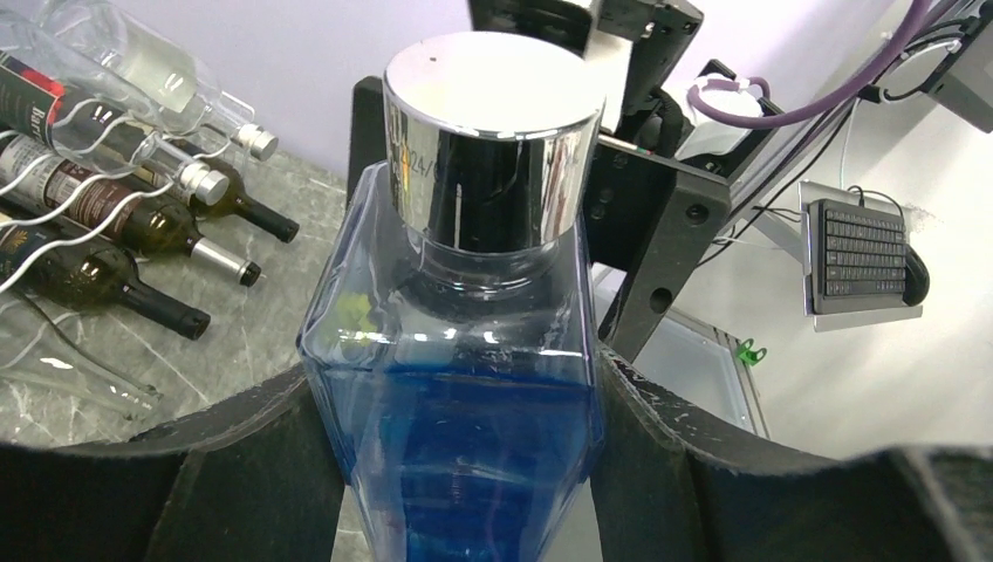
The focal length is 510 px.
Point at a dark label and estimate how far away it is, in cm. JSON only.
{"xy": [32, 93], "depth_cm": 42.7}
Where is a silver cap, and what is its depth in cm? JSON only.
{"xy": [494, 96], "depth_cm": 8.7}
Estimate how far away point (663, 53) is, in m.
0.232
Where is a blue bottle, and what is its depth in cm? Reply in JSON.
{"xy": [446, 342], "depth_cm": 9.6}
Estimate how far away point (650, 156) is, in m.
0.186
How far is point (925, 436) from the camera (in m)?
1.192
